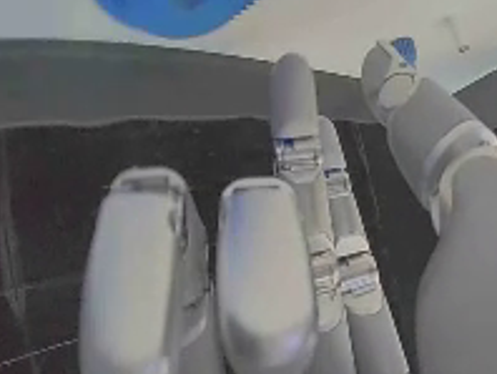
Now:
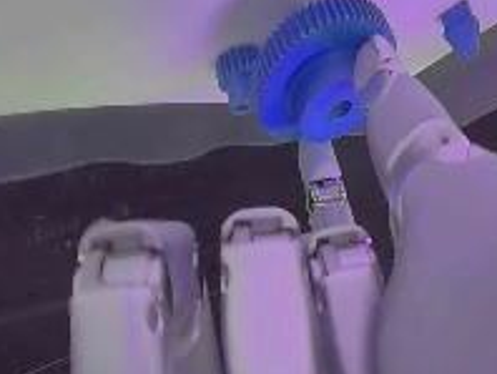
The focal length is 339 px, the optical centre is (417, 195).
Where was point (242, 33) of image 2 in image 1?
[411, 29]
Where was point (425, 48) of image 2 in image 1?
out of view
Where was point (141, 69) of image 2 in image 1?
[339, 42]
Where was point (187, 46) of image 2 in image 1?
[376, 31]
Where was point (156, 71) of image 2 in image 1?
[346, 46]
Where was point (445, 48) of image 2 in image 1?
out of view
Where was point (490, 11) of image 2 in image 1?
out of view
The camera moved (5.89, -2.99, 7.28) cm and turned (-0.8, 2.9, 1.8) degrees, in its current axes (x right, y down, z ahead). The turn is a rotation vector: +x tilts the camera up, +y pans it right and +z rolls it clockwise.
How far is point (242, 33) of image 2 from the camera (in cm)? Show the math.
In image 1: (411, 29)
Lens distortion: too large to triangulate
Depth by eye ≈ 12.8 cm
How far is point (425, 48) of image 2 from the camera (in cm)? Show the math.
In image 1: out of view, so can't triangulate
Depth by eye ≈ 23.7 cm
